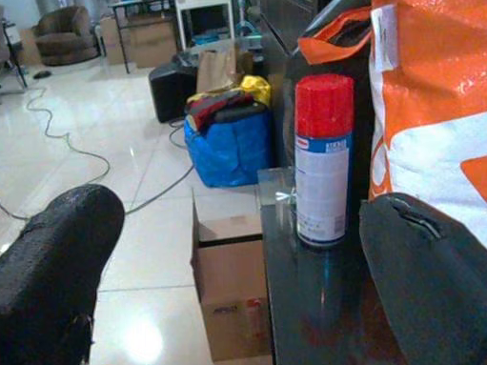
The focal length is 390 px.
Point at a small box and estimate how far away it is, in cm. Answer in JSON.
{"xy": [227, 254], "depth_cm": 108.2}
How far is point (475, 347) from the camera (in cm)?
6.1
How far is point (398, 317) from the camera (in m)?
0.08
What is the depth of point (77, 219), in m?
0.08
